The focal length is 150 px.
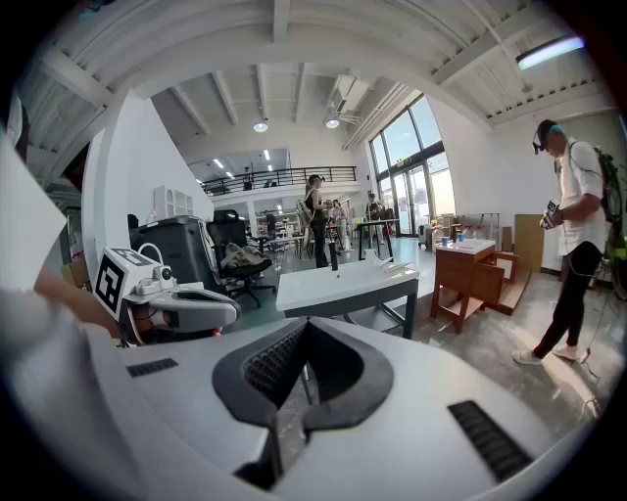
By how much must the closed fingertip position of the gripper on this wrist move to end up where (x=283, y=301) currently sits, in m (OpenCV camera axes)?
(-0.106, 0.176, 0.469)

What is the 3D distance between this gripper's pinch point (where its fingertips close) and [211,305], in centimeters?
11.8

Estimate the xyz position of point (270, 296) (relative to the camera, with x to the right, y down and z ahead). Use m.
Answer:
(-0.547, 0.680, 1.906)

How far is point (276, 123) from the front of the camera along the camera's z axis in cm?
584.0

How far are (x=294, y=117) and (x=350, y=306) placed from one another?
26.864ft

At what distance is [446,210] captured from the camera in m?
3.174

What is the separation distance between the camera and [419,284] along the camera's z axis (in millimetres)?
1477

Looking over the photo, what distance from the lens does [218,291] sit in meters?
1.523

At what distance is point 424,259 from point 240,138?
8243mm

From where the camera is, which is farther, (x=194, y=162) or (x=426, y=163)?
(x=194, y=162)

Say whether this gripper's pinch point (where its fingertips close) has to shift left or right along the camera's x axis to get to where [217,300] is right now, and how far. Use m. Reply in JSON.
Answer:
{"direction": "left", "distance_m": 0.116}

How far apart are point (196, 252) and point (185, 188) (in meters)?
2.602

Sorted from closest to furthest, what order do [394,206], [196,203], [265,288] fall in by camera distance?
[265,288], [196,203], [394,206]

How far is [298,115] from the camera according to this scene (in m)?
5.511

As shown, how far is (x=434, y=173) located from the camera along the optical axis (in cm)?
328.9

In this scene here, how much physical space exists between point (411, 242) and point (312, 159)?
561.9 cm

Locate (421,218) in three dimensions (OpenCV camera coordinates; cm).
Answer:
(356.0, -87.4, 410.7)

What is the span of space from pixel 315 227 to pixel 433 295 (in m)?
1.908

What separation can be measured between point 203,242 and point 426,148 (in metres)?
5.632

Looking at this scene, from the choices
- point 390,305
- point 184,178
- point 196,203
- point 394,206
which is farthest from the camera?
point 394,206

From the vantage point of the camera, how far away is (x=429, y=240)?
297.9 cm

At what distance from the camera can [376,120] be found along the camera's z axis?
440.9 cm

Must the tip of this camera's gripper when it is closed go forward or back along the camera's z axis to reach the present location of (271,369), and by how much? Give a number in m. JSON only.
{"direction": "back", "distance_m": 0.035}

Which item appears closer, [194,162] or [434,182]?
[434,182]

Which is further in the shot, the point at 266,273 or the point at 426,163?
the point at 426,163

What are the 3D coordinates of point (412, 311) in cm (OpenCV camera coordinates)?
(56.6, 36.9, 69.3)

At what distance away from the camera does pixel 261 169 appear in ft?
22.126
